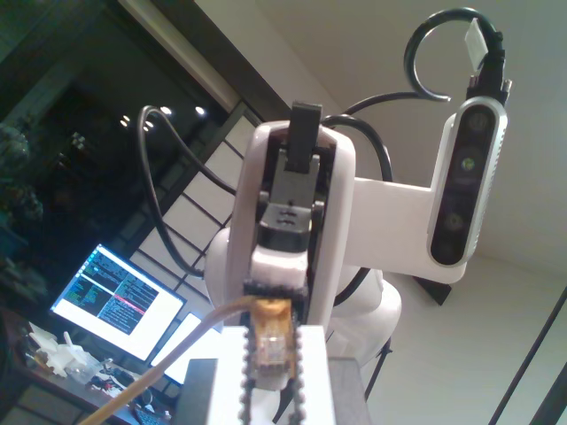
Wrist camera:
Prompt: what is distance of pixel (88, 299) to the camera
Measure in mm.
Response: The camera is 2017 mm from pixel (88, 299).

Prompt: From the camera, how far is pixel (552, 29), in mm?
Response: 1899 mm, roughly.

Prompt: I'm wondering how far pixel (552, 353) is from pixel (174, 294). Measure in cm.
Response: approx 201.7 cm

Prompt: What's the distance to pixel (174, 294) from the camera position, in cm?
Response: About 224.1 cm.

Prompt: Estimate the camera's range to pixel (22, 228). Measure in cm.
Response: The depth is 286.7 cm.

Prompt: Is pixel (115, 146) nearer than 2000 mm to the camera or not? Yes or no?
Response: No

